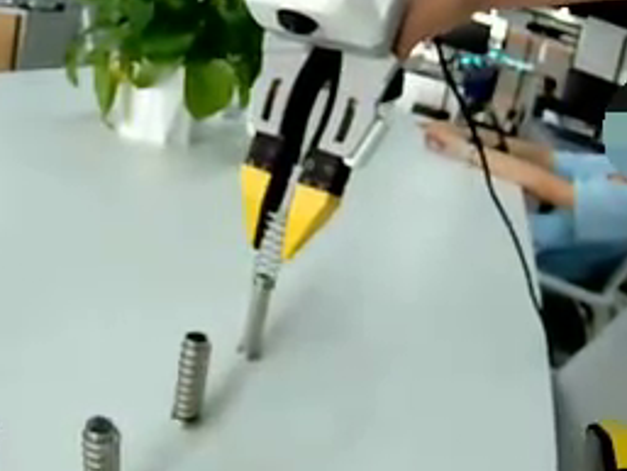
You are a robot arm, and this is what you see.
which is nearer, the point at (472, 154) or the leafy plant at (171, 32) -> The leafy plant at (171, 32)
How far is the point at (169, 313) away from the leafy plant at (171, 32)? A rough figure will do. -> 44 centimetres
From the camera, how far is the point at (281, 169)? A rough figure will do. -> 30 centimetres
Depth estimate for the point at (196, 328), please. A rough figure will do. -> 35 centimetres
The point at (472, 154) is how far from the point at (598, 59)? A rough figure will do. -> 562 centimetres
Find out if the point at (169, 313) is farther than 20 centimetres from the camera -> Yes
